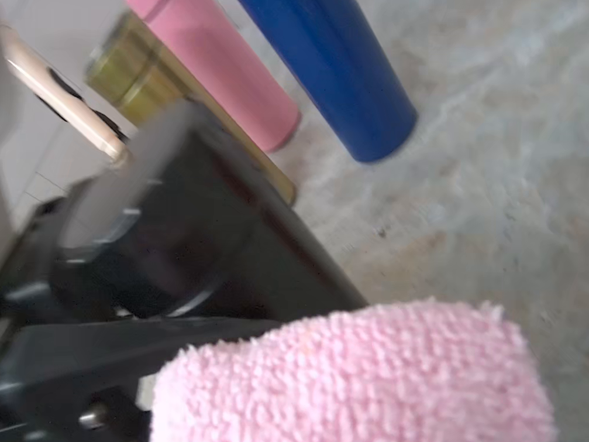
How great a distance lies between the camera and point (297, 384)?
2.19 inches

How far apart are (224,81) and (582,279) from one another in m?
0.37

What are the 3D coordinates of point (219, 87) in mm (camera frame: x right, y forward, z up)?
(-88, 459, 135)

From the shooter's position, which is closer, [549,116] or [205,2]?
[549,116]

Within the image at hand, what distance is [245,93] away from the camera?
469mm

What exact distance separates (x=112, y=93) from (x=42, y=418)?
28.2cm

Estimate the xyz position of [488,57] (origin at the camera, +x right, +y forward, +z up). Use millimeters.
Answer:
(149, 360, 116)

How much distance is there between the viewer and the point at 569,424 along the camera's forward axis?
0.20 meters

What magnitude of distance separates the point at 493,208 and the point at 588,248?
0.193ft

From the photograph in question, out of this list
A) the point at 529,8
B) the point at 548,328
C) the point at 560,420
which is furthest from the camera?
the point at 529,8

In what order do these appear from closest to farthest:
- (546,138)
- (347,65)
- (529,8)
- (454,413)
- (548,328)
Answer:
(454,413)
(548,328)
(546,138)
(347,65)
(529,8)

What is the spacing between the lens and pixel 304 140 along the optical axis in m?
0.46

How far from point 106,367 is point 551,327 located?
0.23m

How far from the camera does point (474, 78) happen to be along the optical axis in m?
0.36

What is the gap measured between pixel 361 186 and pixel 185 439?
0.33 m

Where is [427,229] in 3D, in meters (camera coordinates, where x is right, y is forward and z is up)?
(0.096, 0.310, -0.009)

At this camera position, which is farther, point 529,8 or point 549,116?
point 529,8

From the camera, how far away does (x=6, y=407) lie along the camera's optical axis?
0.09m

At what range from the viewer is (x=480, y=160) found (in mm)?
315

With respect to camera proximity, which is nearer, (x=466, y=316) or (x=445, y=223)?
(x=466, y=316)

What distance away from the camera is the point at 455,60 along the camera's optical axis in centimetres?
38.2

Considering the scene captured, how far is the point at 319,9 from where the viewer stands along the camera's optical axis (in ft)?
1.02

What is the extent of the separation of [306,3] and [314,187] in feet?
0.51
